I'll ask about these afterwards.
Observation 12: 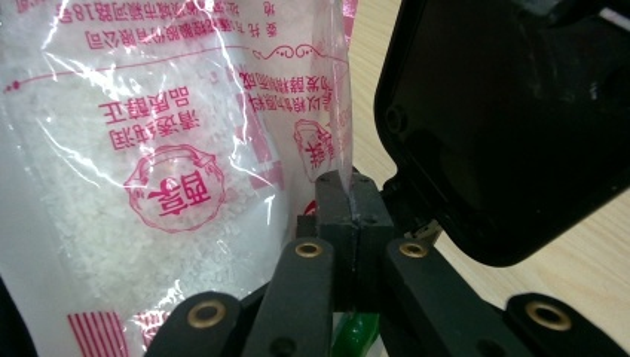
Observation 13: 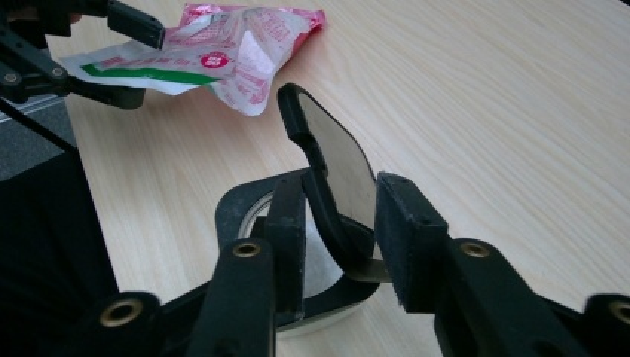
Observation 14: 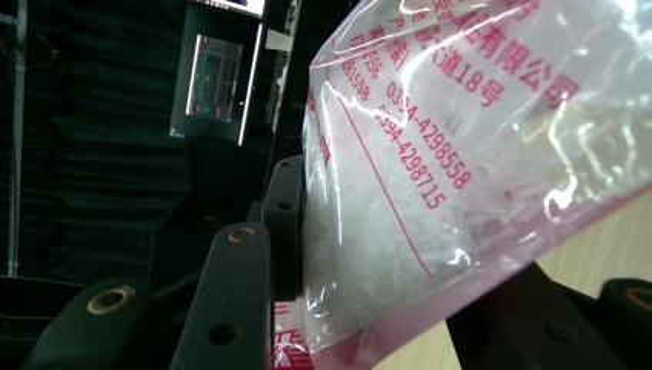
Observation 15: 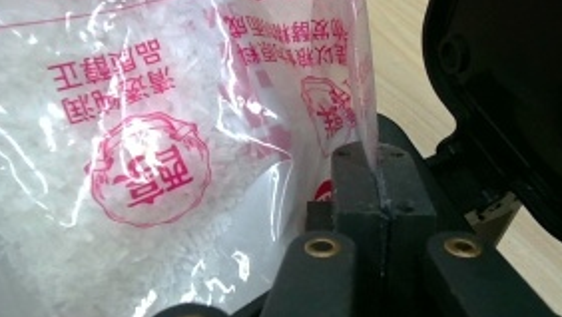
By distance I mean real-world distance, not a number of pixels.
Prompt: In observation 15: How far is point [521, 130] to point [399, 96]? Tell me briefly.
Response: Estimated: 152 mm.

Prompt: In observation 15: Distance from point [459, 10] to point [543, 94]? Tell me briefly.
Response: Estimated: 30 mm.

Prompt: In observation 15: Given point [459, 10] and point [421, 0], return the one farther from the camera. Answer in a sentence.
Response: The farther one is point [421, 0].

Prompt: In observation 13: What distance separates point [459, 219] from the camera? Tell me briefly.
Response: 248 mm, roughly.

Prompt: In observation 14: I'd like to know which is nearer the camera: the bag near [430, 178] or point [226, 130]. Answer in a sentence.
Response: Pretty sure it's the bag near [430, 178].

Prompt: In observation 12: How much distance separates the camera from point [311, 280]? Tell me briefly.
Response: Close to 62 mm.

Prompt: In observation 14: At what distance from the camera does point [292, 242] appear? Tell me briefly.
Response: Looks like 90 mm.

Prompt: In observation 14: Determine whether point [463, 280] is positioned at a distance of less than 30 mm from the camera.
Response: No.

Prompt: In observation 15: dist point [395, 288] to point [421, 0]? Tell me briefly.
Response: Estimated: 261 mm.

